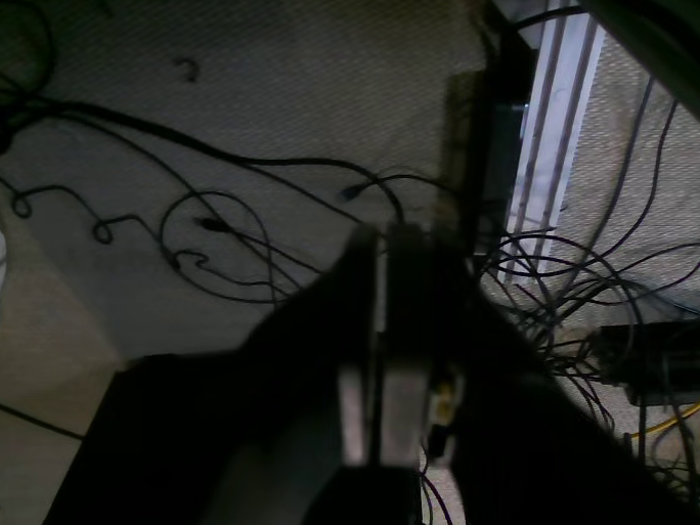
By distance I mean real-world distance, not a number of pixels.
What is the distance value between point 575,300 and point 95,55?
68.3 cm

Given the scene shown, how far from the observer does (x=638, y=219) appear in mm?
703

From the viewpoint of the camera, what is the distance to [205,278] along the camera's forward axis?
2.655 feet

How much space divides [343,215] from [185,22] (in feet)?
0.90

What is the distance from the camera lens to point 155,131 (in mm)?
694

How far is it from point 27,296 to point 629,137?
87.1 centimetres

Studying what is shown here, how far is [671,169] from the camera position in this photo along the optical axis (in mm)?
661

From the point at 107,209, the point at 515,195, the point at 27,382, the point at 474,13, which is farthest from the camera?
the point at 27,382

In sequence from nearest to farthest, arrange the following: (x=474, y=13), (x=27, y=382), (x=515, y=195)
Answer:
(x=474, y=13) < (x=515, y=195) < (x=27, y=382)

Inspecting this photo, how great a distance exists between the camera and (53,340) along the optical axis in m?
0.92

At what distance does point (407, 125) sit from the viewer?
2.128ft

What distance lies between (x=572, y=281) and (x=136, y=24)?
62.3 centimetres

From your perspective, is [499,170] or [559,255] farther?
[559,255]

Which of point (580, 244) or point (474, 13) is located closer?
point (474, 13)

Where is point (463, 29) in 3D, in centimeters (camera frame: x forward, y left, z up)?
(57.9, -11.7, 23.7)

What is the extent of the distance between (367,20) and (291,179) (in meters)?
0.21

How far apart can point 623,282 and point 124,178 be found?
68.2 centimetres

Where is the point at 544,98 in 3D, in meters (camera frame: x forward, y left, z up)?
(0.581, -0.205, 0.170)

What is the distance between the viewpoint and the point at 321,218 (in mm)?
734

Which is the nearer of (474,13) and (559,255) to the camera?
(474,13)

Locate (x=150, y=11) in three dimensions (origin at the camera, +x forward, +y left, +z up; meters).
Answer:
(0.616, 0.205, 0.260)

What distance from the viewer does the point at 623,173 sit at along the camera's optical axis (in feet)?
2.20

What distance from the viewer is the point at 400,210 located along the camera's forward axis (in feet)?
2.34
